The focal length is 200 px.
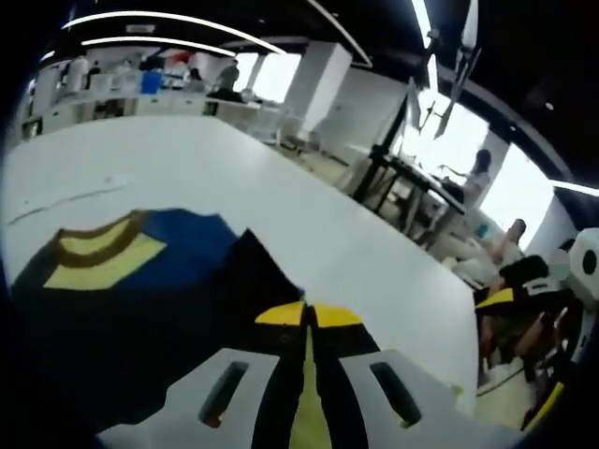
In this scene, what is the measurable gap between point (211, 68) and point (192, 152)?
19.592 ft

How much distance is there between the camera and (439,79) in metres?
2.533

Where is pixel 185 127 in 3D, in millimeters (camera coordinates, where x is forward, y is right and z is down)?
(523, -406, -314)

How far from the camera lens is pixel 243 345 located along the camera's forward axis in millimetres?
68

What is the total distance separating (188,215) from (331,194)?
1.066 ft

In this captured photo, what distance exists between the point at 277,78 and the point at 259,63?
0.967 metres

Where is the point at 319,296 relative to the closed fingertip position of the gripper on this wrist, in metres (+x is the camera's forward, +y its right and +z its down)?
(0.078, 0.016, 0.029)

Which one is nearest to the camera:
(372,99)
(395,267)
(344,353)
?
(344,353)

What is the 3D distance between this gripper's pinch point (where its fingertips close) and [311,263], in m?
0.117

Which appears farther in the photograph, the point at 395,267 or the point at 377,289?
the point at 395,267

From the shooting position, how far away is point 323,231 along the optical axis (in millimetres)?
315

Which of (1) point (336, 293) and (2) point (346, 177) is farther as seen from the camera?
(2) point (346, 177)

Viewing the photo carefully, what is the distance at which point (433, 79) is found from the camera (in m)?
2.318

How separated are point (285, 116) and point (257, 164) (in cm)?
211.5

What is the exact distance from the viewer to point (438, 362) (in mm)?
158

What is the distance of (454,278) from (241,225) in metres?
0.454

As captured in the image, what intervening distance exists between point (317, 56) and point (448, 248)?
4071 millimetres

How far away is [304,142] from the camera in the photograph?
3.259m

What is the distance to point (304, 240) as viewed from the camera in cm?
27.6

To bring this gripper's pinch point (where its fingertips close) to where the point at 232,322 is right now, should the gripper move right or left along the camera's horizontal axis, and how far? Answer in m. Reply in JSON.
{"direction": "left", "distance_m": 0.057}

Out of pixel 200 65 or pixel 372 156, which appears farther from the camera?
pixel 200 65

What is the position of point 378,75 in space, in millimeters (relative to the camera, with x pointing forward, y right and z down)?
(3327, 1579, -3230)

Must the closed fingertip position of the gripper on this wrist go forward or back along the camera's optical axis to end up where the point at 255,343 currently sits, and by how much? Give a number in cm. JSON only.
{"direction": "back", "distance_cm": 5.4}

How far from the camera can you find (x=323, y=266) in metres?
0.246

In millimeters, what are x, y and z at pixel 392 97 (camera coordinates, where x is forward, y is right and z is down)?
(3352, 1811, -2621)

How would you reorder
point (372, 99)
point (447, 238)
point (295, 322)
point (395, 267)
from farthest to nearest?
point (372, 99)
point (447, 238)
point (395, 267)
point (295, 322)

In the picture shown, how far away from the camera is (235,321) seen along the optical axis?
138 millimetres
